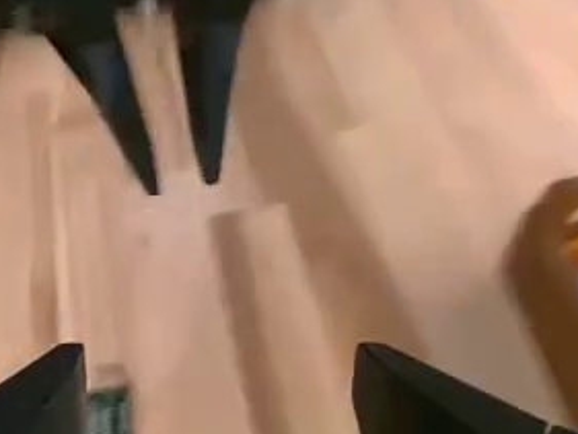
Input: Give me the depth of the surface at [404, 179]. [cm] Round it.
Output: Looks like 40 cm.
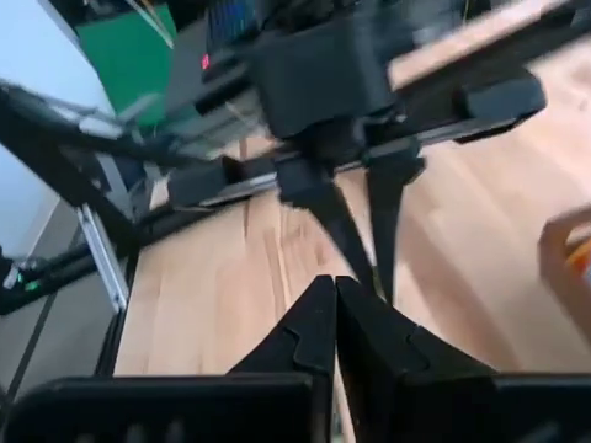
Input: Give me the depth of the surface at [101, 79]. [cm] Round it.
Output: Looks like 314 cm.
